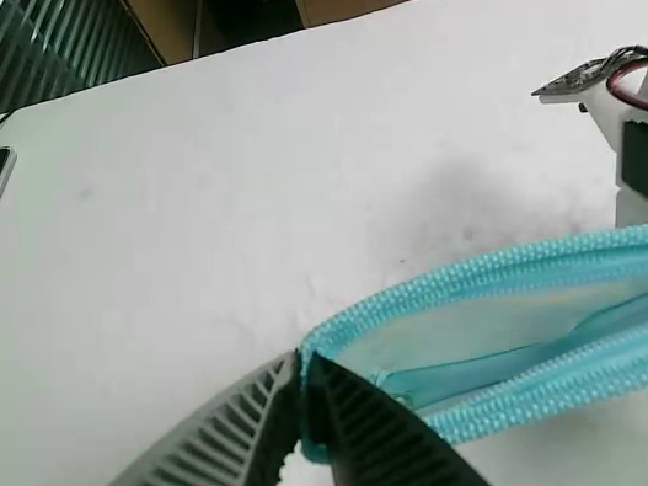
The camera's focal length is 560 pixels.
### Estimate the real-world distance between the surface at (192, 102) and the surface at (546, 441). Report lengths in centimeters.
Close to 39.8 centimeters.

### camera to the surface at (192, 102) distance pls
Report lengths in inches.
The surface at (192, 102) sits about 20.3 inches away.

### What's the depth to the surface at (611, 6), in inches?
Around 17.5 inches.

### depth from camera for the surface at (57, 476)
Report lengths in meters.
Around 0.353 meters.

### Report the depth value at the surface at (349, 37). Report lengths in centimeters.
Close to 50.7 centimeters.

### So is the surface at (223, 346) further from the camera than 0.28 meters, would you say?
Yes.

